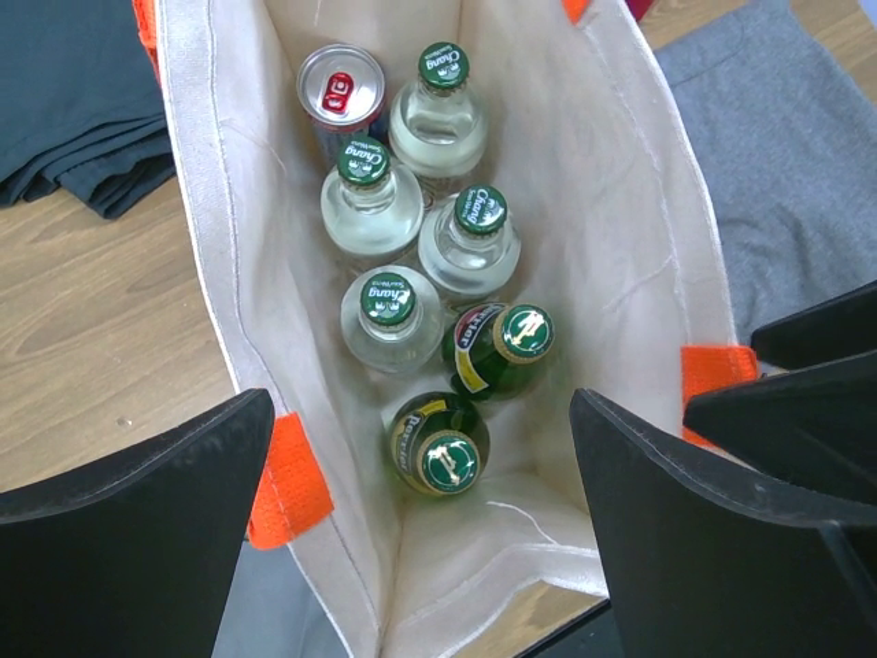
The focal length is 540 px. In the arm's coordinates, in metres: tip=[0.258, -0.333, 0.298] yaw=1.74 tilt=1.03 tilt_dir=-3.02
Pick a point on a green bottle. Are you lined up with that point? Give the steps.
Green bottle: at (440, 439)
Where the gripper would land if lowered straight down: (411, 412)
Error right in the picture ≈ 0.013 m
Error up in the picture ≈ -0.013 m
Picture right, in the arm's axes = (cos(yaw), sin(yaw)) = (cos(1.74), sin(1.74)) = (-0.168, 0.986)
Picture up, in the arm's axes = (-sin(yaw), cos(yaw)) = (-0.986, -0.168)
Move = error right · picture right + error up · picture up = 0.013 · (-0.168, 0.986) + (-0.013) · (-0.986, -0.168) = (0.011, 0.015) m
Target = tip + move = (0.258, -0.333) + (0.011, 0.015) = (0.269, -0.318) m
Distance to move = √(0.011² + 0.015²) = 0.019 m
Lined up (within 0.02 m)? 0.019 < 0.02, so yes
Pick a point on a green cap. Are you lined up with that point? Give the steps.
Green cap: at (443, 65)
Where the gripper would land if lowered straight down: (411, 412)
Error right in the picture ≈ 0.016 m
Error up in the picture ≈ 0.180 m
Picture right, in the arm's axes = (cos(yaw), sin(yaw)) = (cos(1.74), sin(1.74)) = (-0.168, 0.986)
Picture up, in the arm's axes = (-sin(yaw), cos(yaw)) = (-0.986, -0.168)
Move = error right · picture right + error up · picture up = 0.016 · (-0.168, 0.986) + 0.180 · (-0.986, -0.168) = (-0.180, -0.014) m
Target = tip + move = (0.258, -0.333) + (-0.180, -0.014) = (0.078, -0.347) m
Distance to move = √((-0.180)² + (-0.014)²) = 0.181 m
Lined up (within 0.02 m)? 0.181 ≥ 0.02, so no
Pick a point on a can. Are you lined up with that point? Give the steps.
Can: at (343, 85)
Where the gripper would land if lowered straight down: (411, 412)
Error right in the picture ≈ -0.041 m
Error up in the picture ≈ 0.191 m
Picture right, in the arm's axes = (cos(yaw), sin(yaw)) = (cos(1.74), sin(1.74)) = (-0.168, 0.986)
Picture up, in the arm's axes = (-sin(yaw), cos(yaw)) = (-0.986, -0.168)
Move = error right · picture right + error up · picture up = -0.041 · (-0.168, 0.986) + 0.191 · (-0.986, -0.168) = (-0.181, -0.073) m
Target = tip + move = (0.258, -0.333) + (-0.181, -0.073) = (0.077, -0.406) m
Distance to move = √((-0.181)² + (-0.073)²) = 0.195 m
Lined up (within 0.02 m)? 0.195 ≥ 0.02, so no
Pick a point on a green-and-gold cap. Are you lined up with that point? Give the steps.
Green-and-gold cap: at (363, 161)
Where the gripper would land if lowered straight down: (411, 412)
Error right in the picture ≈ -0.025 m
Error up in the picture ≈ 0.126 m
Picture right, in the arm's axes = (cos(yaw), sin(yaw)) = (cos(1.74), sin(1.74)) = (-0.168, 0.986)
Picture up, in the arm's axes = (-sin(yaw), cos(yaw)) = (-0.986, -0.168)
Move = error right · picture right + error up · picture up = -0.025 · (-0.168, 0.986) + 0.126 · (-0.986, -0.168) = (-0.120, -0.046) m
Target = tip + move = (0.258, -0.333) + (-0.120, -0.046) = (0.138, -0.379) m
Distance to move = √((-0.120)² + (-0.046)²) = 0.129 m
Lined up (within 0.02 m)? 0.129 ≥ 0.02, so no
